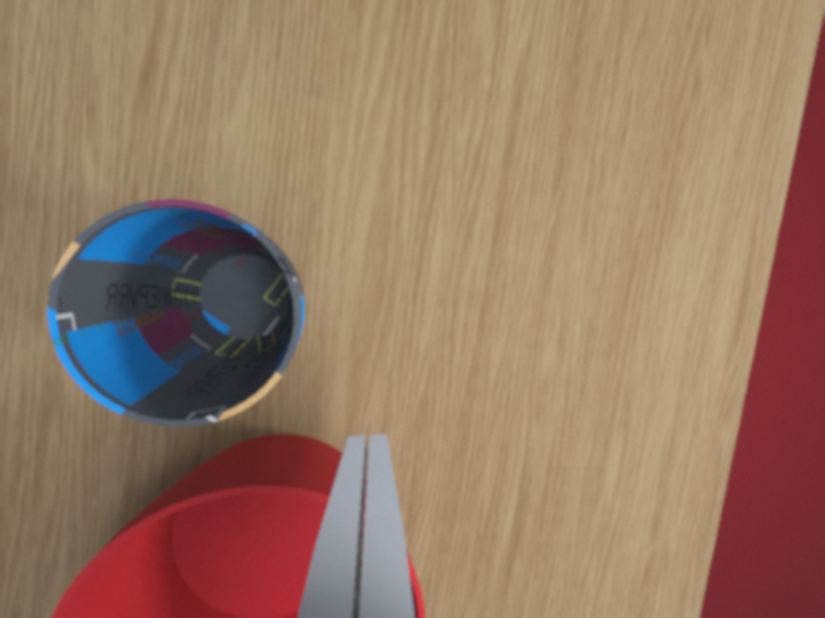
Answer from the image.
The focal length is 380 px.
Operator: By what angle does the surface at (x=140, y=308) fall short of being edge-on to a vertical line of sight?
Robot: Roughly 6 degrees
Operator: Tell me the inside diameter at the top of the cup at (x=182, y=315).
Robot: Roughly 9 cm
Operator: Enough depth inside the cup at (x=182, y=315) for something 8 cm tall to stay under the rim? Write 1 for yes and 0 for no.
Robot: 1
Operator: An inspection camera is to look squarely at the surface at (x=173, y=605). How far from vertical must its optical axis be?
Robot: Roughly 77 degrees
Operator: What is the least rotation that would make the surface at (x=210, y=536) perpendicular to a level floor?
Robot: Roughly 90 degrees
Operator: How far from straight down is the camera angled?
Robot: Roughly 13 degrees
